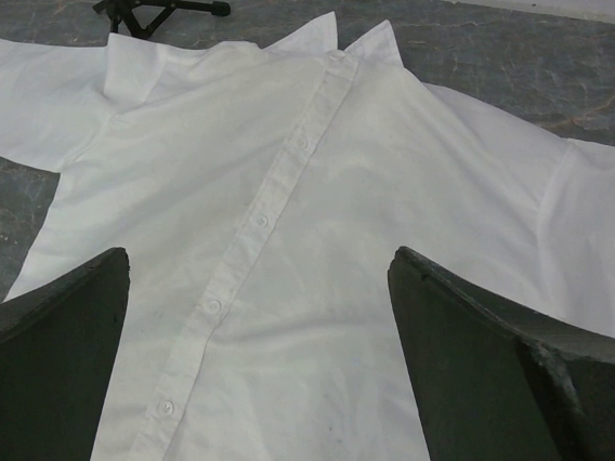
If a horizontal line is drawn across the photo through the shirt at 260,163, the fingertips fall below it.
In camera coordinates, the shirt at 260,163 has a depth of 17 inches.
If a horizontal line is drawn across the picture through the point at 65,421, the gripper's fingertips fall above it.
